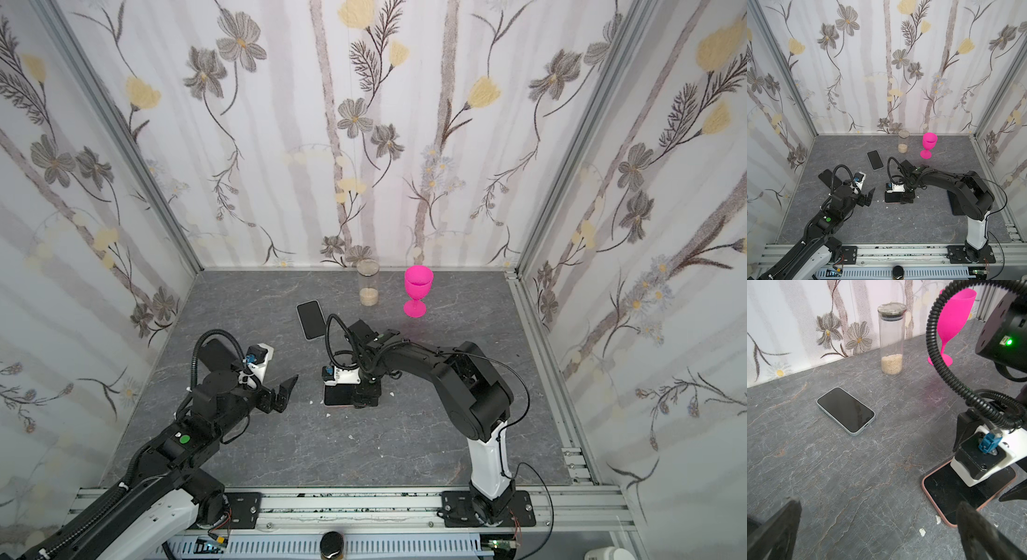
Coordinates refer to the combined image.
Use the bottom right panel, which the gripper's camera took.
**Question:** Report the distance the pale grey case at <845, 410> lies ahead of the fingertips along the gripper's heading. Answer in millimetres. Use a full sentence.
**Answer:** Counting only the direction the gripper points, the pale grey case at <845, 410> is ahead of the jaw tips by 274 millimetres.

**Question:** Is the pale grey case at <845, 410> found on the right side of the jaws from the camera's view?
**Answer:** No.

